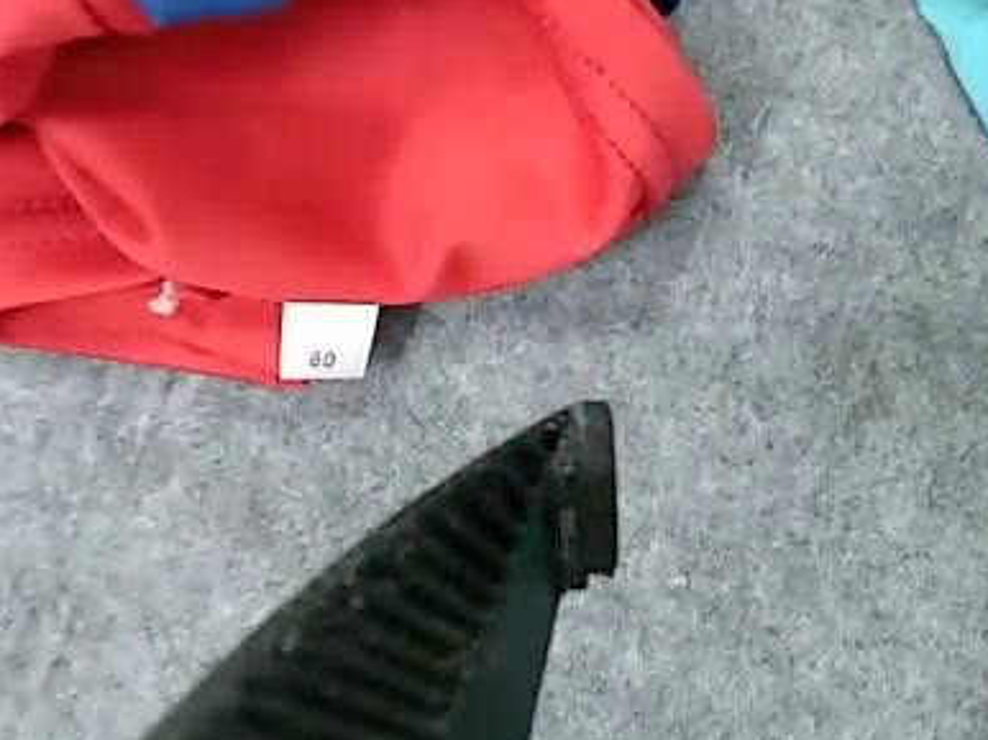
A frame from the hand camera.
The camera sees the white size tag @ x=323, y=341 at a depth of 20.2 cm.
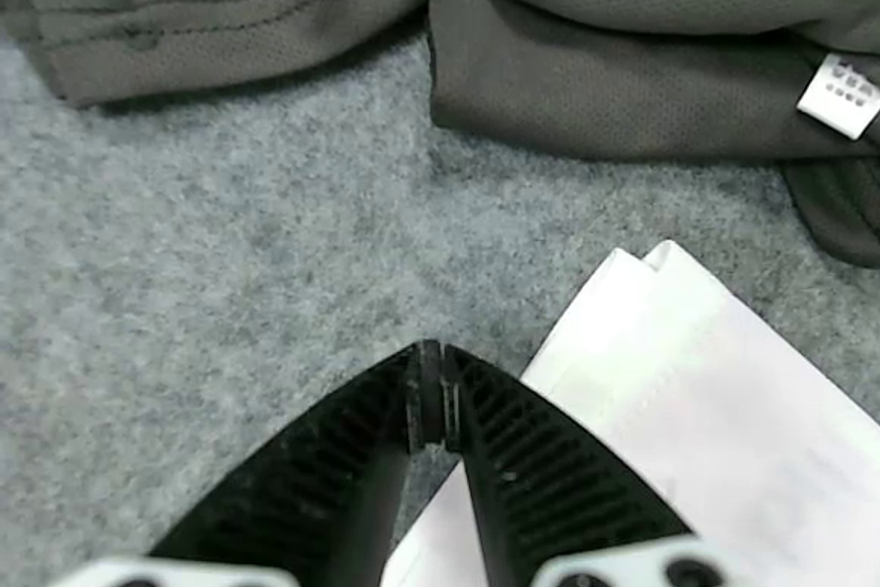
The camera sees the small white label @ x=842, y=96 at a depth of 14.0 cm.
